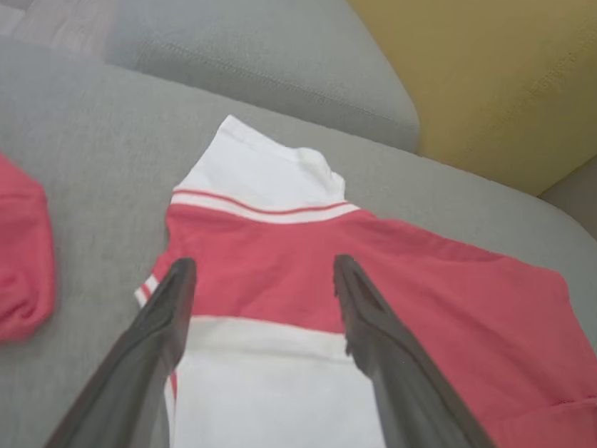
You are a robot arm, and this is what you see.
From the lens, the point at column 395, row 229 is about 0.31 m away.
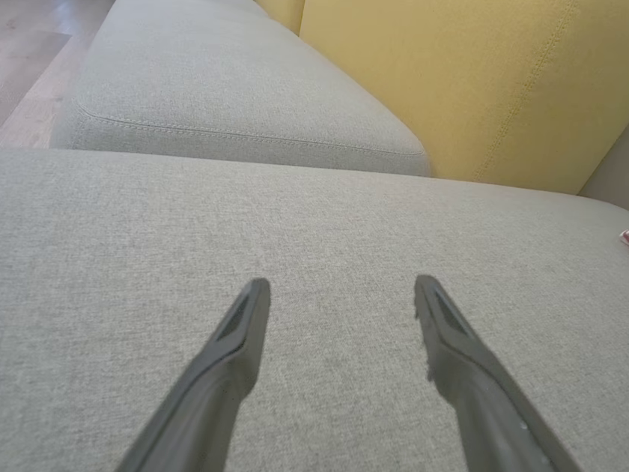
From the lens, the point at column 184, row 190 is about 0.27 m away.
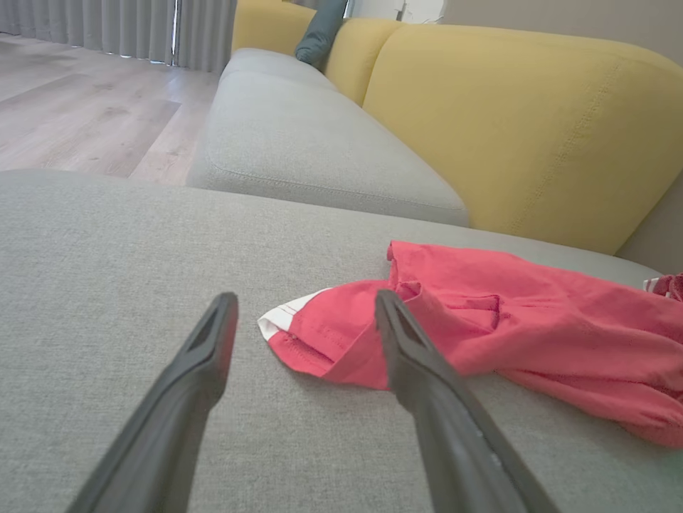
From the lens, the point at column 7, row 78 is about 1.70 m away.
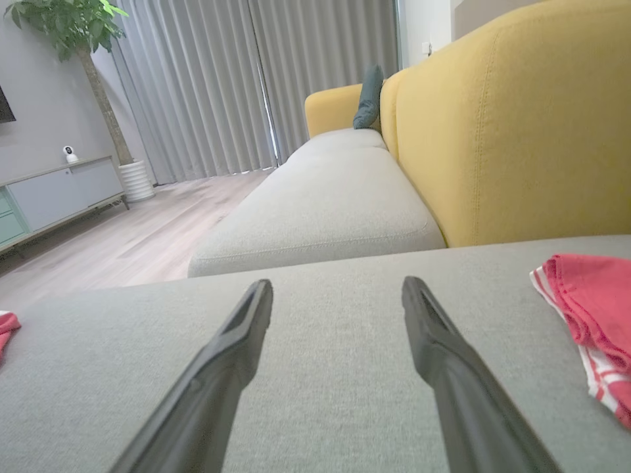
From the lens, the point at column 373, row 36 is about 3.35 m away.
